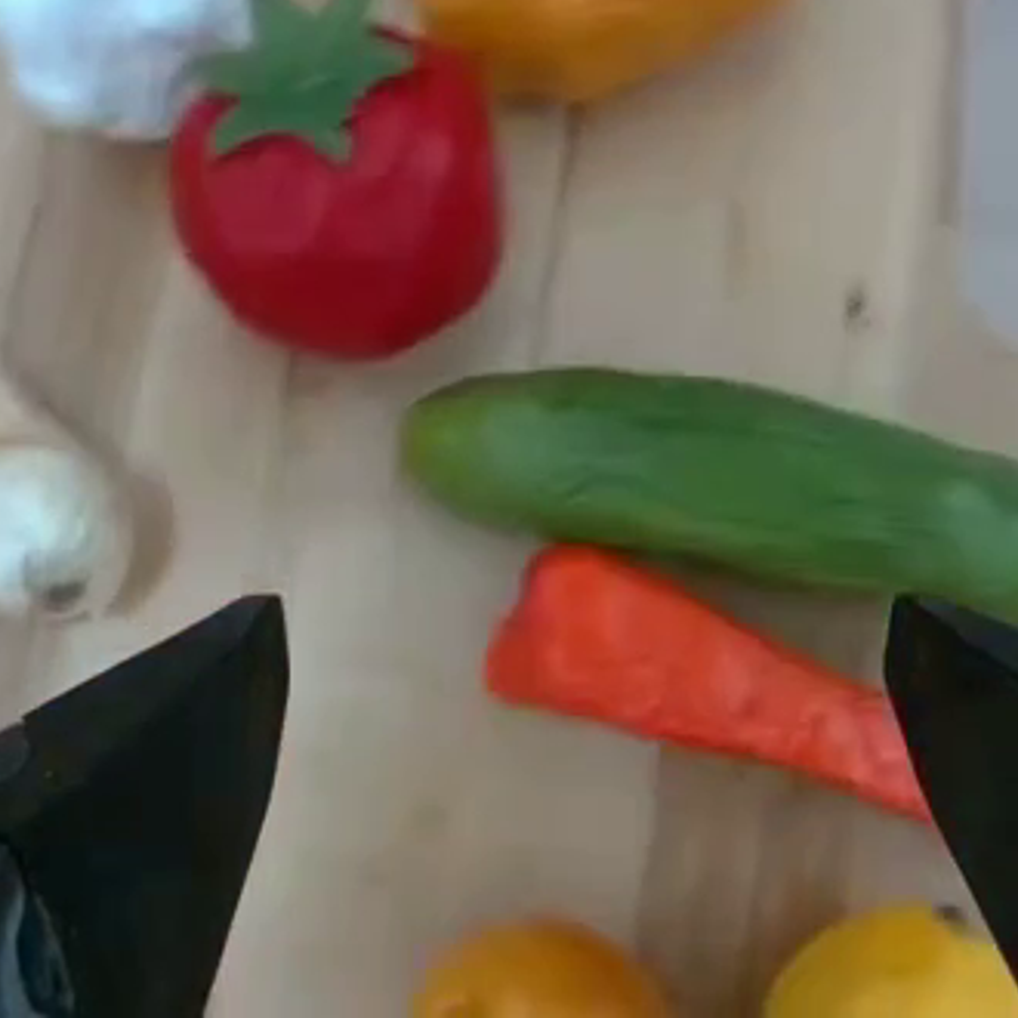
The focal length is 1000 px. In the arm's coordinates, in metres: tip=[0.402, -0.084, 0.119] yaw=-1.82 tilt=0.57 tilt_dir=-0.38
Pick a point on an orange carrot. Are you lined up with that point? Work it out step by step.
Orange carrot: at (701, 677)
Where the gripper would land: (504, 671)
Gap right in the picture ≈ 0.040 m
Gap up in the picture ≈ -0.001 m
Picture right, in the arm's axes = (cos(yaw), sin(yaw)) = (cos(-1.82), sin(-1.82)) = (-0.247, -0.969)
Picture up, in the arm's axes = (-sin(yaw), cos(yaw)) = (0.969, -0.247)
Move = gap right · picture right + gap up · picture up = 0.040 · (-0.247, -0.969) + (-0.001) · (0.969, -0.247) = (-0.011, -0.039) m
Goal = tip + move = (0.402, -0.084) + (-0.011, -0.039) = (0.391, -0.123) m
Length of the move = √((-0.011)² + (-0.039)²) = 0.041 m
Lined up (within 0.02 m)? 0.041 ≥ 0.02, so no
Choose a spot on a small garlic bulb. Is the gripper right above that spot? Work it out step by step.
Small garlic bulb: at (29, 513)
Where the gripper would land: (504, 671)
Gap right in the picture ≈ -0.094 m
Gap up in the picture ≈ 0.029 m
Picture right, in the arm's axes = (cos(yaw), sin(yaw)) = (cos(-1.82), sin(-1.82)) = (-0.247, -0.969)
Picture up, in the arm's axes = (-sin(yaw), cos(yaw)) = (0.969, -0.247)
Move = gap right · picture right + gap up · picture up = -0.094 · (-0.247, -0.969) + 0.029 · (0.969, -0.247) = (0.051, 0.084) m
Goal = tip + move = (0.402, -0.084) + (0.051, 0.084) = (0.453, 0.000) m
Length of the move = √(0.051² + 0.084²) = 0.098 m
Lined up (within 0.02 m)? 0.098 ≥ 0.02, so no
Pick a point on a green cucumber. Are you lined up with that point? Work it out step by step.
Green cucumber: at (772, 485)
Where the gripper would land: (504, 671)
Gap right in the picture ≈ 0.051 m
Gap up in the picture ≈ 0.036 m
Picture right, in the arm's axes = (cos(yaw), sin(yaw)) = (cos(-1.82), sin(-1.82)) = (-0.247, -0.969)
Picture up, in the arm's axes = (-sin(yaw), cos(yaw)) = (0.969, -0.247)
Move = gap right · picture right + gap up · picture up = 0.051 · (-0.247, -0.969) + 0.036 · (0.969, -0.247) = (0.022, -0.058) m
Goal = tip + move = (0.402, -0.084) + (0.022, -0.058) = (0.424, -0.142) m
Length of the move = √(0.022² + (-0.058)²) = 0.062 m
Lined up (within 0.02 m)? 0.062 ≥ 0.02, so no
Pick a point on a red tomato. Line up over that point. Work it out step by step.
Red tomato: at (340, 171)
Where the gripper would land: (504, 671)
Gap right in the picture ≈ -0.034 m
Gap up in the picture ≈ 0.086 m
Picture right, in the arm's axes = (cos(yaw), sin(yaw)) = (cos(-1.82), sin(-1.82)) = (-0.247, -0.969)
Picture up, in the arm's axes = (-sin(yaw), cos(yaw)) = (0.969, -0.247)
Move = gap right · picture right + gap up · picture up = -0.034 · (-0.247, -0.969) + 0.086 · (0.969, -0.247) = (0.092, 0.012) m
Goal = tip + move = (0.402, -0.084) + (0.092, 0.012) = (0.494, -0.072) m
Length of the move = √(0.092² + 0.012²) = 0.093 m
Lined up before moving (within 0.02 m)? 0.093 ≥ 0.02, so no
